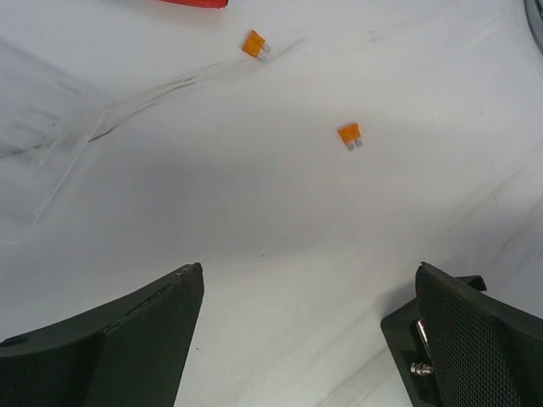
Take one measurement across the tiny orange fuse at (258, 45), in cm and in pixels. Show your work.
True span ≈ 1.8 cm
Edge pixels: (246, 40), (269, 51)
Apparent span = sqrt((269 - 246)^2 + (51 - 40)^2) = 25 px
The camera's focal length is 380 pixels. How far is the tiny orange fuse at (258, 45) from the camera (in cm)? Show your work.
Distance from the camera = focal length * true span / apparent span = 380 * 1.8 / 25 = 27.4 cm
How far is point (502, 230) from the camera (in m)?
0.371
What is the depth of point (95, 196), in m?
0.218
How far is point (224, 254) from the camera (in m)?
0.246
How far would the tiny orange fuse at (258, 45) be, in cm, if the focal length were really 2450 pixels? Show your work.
Distance from the camera = focal length * true span / apparent span = 2450 * 1.8 / 25 = 176.4 cm
